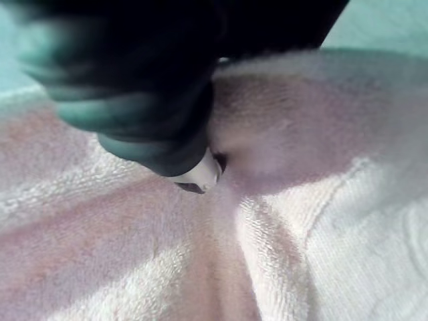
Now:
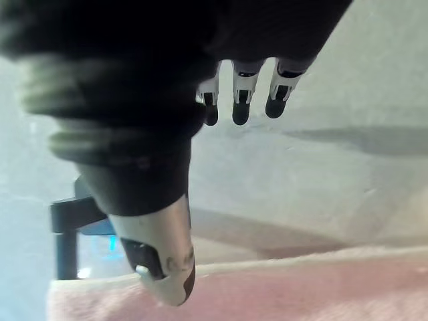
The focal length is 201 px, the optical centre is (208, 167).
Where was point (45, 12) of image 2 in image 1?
on the gripper
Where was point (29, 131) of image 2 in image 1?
out of view
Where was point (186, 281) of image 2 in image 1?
on the gripper
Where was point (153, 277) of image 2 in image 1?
on the gripper
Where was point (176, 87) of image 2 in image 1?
on the gripper
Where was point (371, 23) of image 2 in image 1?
out of view
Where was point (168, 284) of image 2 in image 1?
moved
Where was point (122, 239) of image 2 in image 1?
on the gripper
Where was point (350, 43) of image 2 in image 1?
out of view
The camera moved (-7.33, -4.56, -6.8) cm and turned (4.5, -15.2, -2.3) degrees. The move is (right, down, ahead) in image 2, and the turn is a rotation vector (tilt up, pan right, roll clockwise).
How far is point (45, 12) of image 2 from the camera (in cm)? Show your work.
In image 1: it moves with the camera, so can't triangulate
Depth by eye ≈ 3.3 cm
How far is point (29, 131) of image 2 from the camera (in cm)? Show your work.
In image 1: out of view, so can't triangulate
Depth by eye ≈ 23.1 cm
